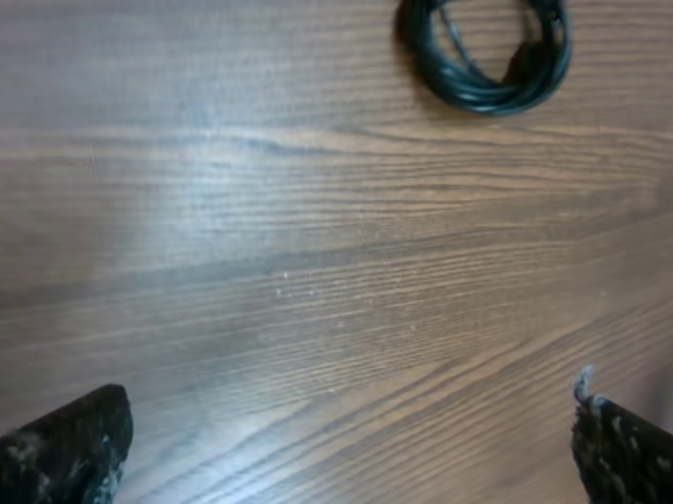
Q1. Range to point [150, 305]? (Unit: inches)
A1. ~9.5 inches

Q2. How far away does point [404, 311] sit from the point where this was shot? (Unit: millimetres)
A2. ~304 millimetres

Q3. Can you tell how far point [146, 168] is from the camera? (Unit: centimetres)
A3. ~23.5 centimetres

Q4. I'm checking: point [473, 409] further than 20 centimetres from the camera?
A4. yep

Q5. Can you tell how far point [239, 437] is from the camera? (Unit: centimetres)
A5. ~26.6 centimetres

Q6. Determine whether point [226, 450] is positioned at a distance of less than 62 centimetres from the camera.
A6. yep

